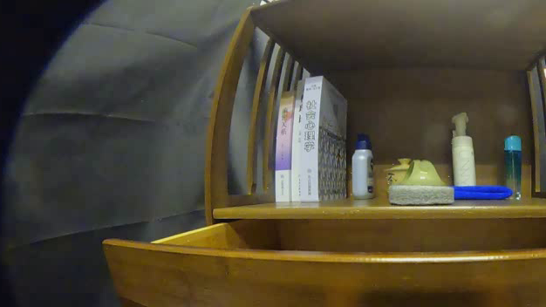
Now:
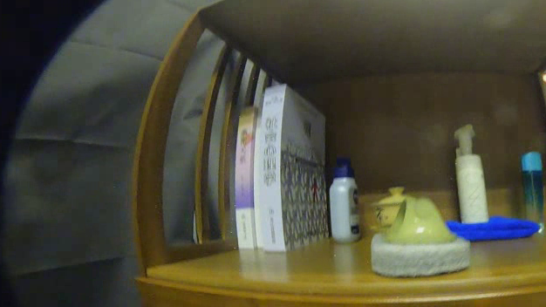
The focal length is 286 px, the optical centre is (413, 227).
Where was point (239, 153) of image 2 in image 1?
[280, 127]
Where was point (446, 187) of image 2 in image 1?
[444, 160]
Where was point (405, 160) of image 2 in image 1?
[411, 138]
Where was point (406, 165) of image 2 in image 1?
[413, 141]
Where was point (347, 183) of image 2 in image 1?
[366, 153]
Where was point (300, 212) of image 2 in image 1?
[328, 174]
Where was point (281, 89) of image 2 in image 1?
[319, 79]
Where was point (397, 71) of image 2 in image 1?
[408, 65]
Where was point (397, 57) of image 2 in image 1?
[408, 54]
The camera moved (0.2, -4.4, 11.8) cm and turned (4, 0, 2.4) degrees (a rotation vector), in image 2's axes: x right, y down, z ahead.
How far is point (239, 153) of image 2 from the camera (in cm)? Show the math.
Same point in image 1: (280, 127)
Lens distortion: too large to triangulate
Depth ≈ 34.0 cm
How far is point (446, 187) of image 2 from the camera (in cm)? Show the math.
Same point in image 1: (444, 160)
Lens distortion: too large to triangulate
Depth ≈ 51.0 cm
